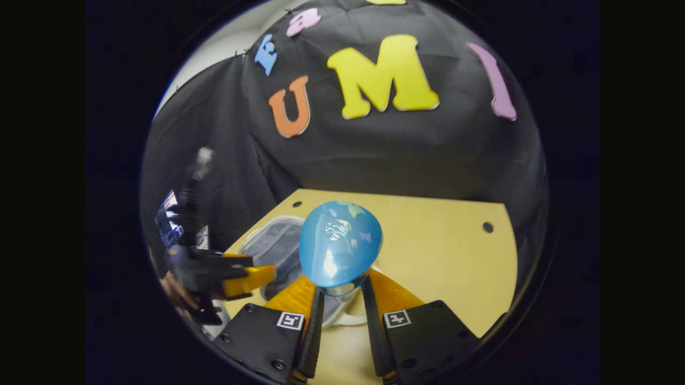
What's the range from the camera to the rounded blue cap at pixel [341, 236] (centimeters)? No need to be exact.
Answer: 9 cm
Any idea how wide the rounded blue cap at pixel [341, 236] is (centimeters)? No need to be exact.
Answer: 4 cm
